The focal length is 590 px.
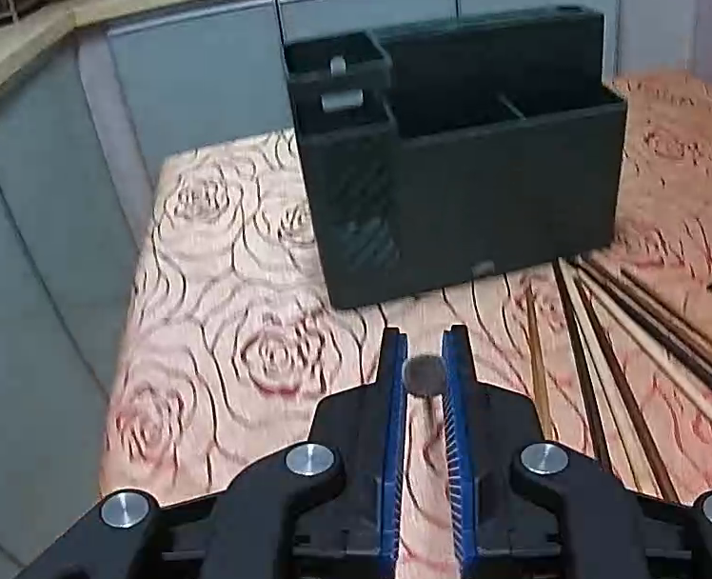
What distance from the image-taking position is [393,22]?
1097mm

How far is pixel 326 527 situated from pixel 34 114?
1.049 metres

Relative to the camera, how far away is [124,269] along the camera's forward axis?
1285 millimetres

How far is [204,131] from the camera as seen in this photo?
1.218m

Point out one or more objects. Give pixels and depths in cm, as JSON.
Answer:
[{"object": "bench", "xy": [247, 334], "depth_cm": 38.8}]

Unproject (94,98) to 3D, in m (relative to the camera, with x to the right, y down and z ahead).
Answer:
(-0.579, -0.392, 1.141)

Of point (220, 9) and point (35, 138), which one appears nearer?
point (35, 138)

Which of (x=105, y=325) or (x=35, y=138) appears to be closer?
(x=35, y=138)

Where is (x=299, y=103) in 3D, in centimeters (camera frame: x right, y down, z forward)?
(-3.1, -9.7, 29.8)

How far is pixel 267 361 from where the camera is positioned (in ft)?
1.203

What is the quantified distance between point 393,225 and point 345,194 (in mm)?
38

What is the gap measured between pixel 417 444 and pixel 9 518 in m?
0.664

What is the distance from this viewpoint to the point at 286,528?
0.068 metres

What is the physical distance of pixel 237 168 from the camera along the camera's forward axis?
22.57 inches

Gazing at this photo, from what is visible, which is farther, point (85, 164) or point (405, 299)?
point (85, 164)

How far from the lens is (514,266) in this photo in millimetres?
394

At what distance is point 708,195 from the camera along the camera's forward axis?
0.430m
